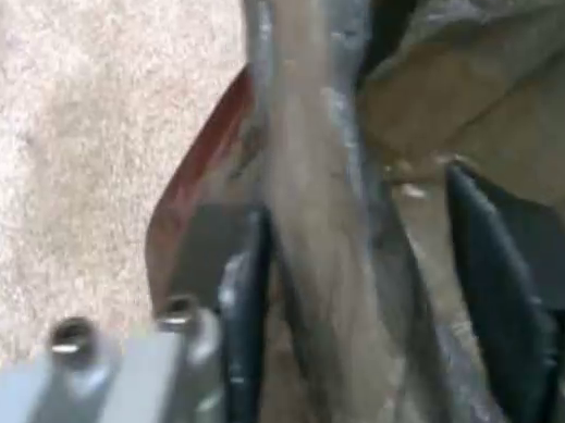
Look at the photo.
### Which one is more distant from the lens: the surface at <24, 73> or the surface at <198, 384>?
The surface at <24, 73>.

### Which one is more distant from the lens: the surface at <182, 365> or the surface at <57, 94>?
The surface at <57, 94>.

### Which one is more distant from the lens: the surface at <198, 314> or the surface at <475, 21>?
The surface at <475, 21>.

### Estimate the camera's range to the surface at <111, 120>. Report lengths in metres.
0.35 m.

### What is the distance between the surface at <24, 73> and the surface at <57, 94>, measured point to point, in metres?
0.02 m.

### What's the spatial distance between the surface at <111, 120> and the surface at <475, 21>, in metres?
0.23 m.

